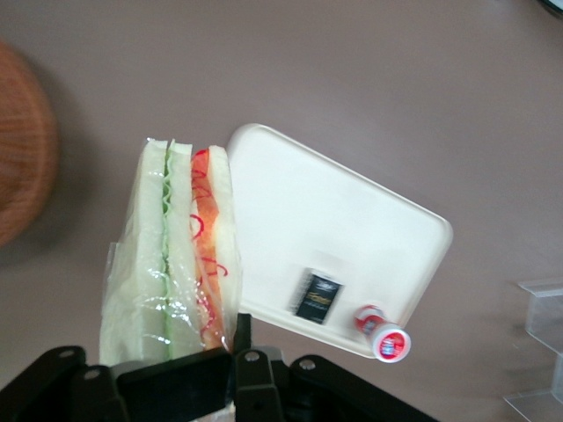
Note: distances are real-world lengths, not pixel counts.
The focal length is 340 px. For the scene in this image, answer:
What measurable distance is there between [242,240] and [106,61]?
29.8cm

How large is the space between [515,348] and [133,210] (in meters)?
0.74

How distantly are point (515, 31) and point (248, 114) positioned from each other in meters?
0.43

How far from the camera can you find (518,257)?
599 mm

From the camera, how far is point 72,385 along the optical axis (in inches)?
3.81

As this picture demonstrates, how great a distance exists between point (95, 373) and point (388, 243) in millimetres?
500

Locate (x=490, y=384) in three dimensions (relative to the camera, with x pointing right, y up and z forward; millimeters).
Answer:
(391, -320, 641)

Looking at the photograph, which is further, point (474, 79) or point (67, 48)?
point (474, 79)

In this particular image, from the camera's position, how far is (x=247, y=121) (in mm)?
481

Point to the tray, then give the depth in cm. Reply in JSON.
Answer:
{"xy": [352, 221], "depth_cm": 53.2}

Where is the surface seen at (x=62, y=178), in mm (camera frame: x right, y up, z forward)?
(-298, 50, 455)

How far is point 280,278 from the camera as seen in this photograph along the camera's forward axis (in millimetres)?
531

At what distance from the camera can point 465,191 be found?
557 mm

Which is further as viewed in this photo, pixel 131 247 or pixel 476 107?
pixel 476 107

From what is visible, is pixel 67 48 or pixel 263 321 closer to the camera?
pixel 67 48

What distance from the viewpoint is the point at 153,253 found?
0.468 ft

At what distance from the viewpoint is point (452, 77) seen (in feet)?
1.70

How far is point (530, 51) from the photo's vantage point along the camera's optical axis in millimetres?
530
